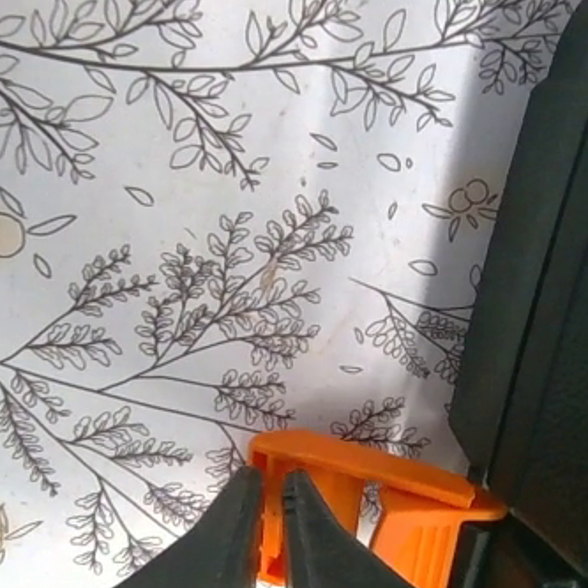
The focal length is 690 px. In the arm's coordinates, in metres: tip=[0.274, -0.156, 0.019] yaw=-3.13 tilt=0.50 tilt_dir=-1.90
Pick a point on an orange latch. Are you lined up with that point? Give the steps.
Orange latch: pixel (428, 502)
Spot straight below the gripper: (267, 483)
Error right in the image ≈ 0.029 m
Error up in the image ≈ 0.004 m
Image right, in the arm's axes = (cos(yaw), sin(yaw)) = (cos(-3.13), sin(-3.13)) = (-1.000, -0.012)
Image up, in the arm's axes = (-sin(yaw), cos(yaw)) = (0.012, -1.000)
Move = error right × image right + error up × image up = 0.029 × (-1.000, -0.012) + 0.004 × (0.012, -1.000) = (-0.029, -0.004) m
Target = tip + move = (0.274, -0.156) + (-0.029, -0.004) = (0.245, -0.160) m
Distance to move = √((-0.029)² + (-0.004)²) = 0.029 m
Lined up (within 0.02 m)? 0.029 ≥ 0.02, so no
